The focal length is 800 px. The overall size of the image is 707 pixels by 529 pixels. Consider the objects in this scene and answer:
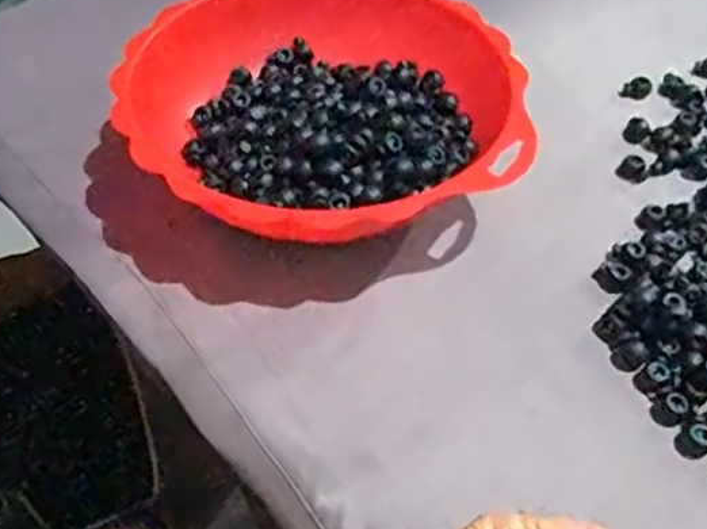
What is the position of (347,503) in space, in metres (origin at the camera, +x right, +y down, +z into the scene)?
(-0.003, 0.117, 0.390)

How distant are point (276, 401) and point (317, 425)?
2.6 centimetres

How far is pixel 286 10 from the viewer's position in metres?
0.568

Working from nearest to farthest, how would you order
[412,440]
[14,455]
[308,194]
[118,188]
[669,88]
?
[412,440]
[308,194]
[118,188]
[669,88]
[14,455]

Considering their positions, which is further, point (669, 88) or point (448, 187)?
point (669, 88)

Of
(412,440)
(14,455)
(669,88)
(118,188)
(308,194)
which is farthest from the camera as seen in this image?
(14,455)

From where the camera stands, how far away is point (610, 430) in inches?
16.72

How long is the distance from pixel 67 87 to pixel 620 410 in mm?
475

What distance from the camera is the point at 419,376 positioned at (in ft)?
1.427

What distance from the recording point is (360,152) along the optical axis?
0.475 meters

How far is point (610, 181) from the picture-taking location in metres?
0.537

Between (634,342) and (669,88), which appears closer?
(634,342)

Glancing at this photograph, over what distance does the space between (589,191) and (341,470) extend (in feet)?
0.838

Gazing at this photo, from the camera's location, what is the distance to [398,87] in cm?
52.6

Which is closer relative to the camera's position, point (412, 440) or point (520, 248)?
point (412, 440)

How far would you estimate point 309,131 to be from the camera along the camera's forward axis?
0.484m

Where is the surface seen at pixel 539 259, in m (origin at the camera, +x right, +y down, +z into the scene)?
(0.113, -0.003, 0.492)

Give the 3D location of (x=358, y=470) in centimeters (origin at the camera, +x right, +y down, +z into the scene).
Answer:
(0.2, 10.3, 40.1)

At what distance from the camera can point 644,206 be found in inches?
20.62

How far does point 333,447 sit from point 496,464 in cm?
8.4

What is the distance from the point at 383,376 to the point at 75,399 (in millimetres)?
535

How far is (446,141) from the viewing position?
50.1 cm

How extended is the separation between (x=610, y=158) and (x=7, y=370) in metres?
0.669
